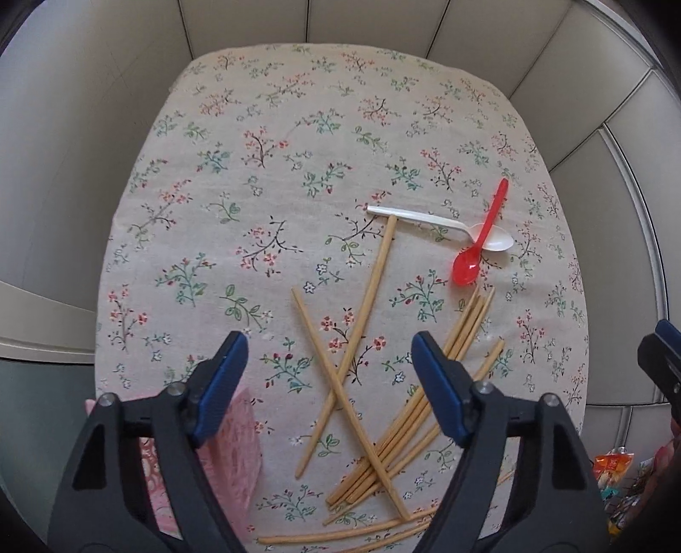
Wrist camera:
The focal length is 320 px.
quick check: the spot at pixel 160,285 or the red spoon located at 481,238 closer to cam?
the spot at pixel 160,285

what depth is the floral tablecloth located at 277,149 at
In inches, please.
~9.3in

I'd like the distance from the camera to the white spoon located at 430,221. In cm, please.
~21.9cm

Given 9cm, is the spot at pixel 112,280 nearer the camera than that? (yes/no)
no

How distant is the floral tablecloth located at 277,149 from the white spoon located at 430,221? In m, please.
~0.161m

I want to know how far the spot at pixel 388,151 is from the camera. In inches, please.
~9.8in

